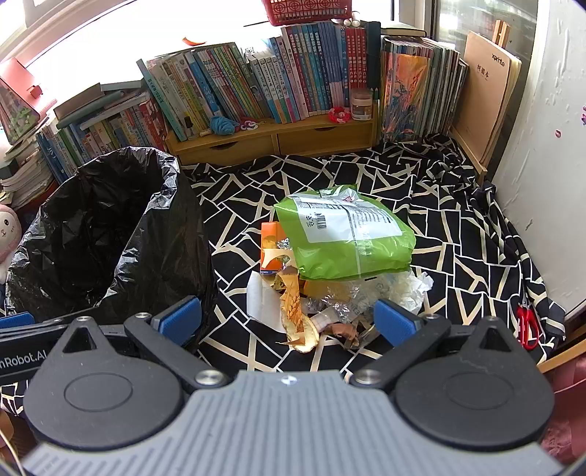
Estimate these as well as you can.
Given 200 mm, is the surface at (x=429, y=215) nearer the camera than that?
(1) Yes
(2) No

2

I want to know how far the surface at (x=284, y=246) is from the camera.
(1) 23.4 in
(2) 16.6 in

2

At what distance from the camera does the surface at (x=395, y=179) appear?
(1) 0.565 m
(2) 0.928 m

1

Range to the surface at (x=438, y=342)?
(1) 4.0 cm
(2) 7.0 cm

2

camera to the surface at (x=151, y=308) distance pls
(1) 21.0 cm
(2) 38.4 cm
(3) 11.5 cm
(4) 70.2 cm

1

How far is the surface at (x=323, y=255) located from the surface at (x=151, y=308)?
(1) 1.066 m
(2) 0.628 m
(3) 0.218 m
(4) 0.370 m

3

